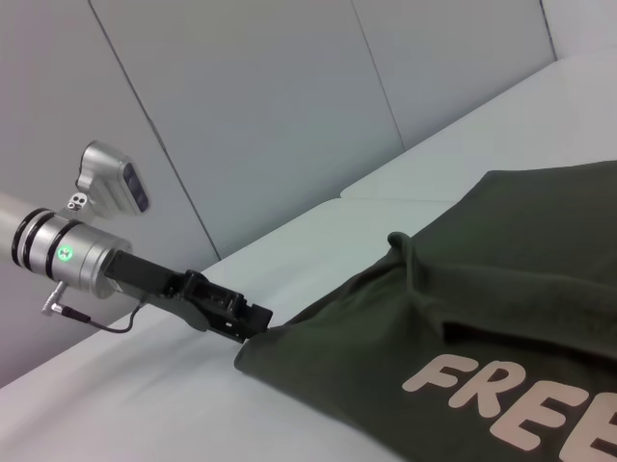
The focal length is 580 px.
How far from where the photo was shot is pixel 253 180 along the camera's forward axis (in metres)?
0.937

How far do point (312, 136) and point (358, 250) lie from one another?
1.134 ft

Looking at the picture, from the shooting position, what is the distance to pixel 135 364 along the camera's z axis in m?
0.646

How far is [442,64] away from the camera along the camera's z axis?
3.541 ft

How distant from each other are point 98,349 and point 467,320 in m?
0.486

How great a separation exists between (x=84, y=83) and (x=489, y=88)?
0.735 metres

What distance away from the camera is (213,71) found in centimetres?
88.7

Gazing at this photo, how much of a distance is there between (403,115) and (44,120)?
1.933 ft

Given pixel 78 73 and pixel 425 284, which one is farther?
pixel 78 73

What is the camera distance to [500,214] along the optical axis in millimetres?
613

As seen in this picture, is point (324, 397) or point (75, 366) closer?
point (324, 397)

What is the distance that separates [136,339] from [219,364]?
7.73 inches

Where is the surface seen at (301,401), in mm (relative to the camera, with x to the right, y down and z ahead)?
(-10, 129, 444)

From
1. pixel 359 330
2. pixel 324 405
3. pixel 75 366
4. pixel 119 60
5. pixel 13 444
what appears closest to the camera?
pixel 324 405

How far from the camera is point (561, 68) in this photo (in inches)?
44.07

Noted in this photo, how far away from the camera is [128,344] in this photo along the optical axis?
2.329 feet

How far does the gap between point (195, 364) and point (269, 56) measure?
1.754ft

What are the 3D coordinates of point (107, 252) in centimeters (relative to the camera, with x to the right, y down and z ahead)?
(-19.0, 1.8, 53.8)

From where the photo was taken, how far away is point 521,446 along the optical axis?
313 mm

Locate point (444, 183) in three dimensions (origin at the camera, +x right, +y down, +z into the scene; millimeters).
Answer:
(176, -66, 787)

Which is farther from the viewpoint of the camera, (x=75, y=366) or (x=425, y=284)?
(x=75, y=366)

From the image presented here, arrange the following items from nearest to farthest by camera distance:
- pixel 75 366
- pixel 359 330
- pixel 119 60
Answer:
pixel 359 330
pixel 75 366
pixel 119 60

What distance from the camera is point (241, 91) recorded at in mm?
911
